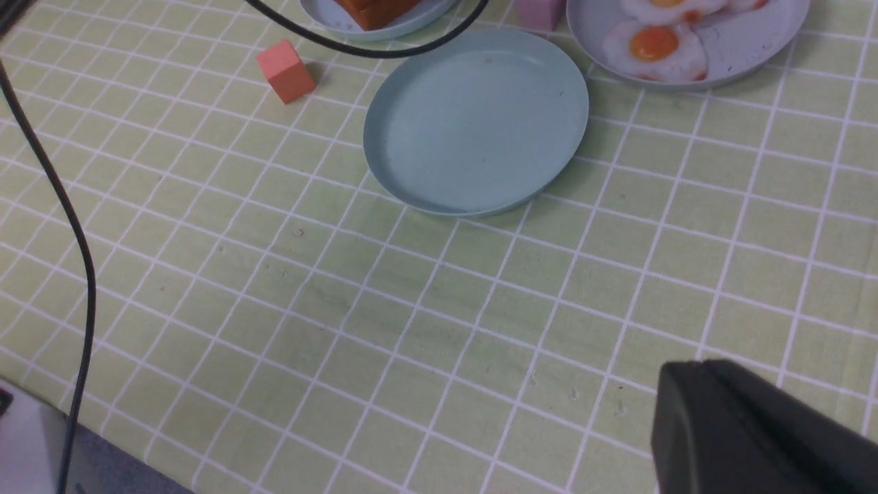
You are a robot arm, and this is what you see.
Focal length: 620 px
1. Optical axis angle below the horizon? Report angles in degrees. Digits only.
58
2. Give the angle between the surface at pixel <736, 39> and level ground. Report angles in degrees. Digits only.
1
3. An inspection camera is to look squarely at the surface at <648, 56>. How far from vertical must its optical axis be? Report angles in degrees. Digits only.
9
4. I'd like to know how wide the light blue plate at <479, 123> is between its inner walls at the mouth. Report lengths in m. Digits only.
0.177
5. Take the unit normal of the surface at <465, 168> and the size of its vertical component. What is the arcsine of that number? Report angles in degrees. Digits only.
88
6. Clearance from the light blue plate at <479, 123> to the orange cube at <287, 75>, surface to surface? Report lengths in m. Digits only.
0.077
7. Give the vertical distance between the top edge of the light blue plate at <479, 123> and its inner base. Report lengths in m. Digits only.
0.013
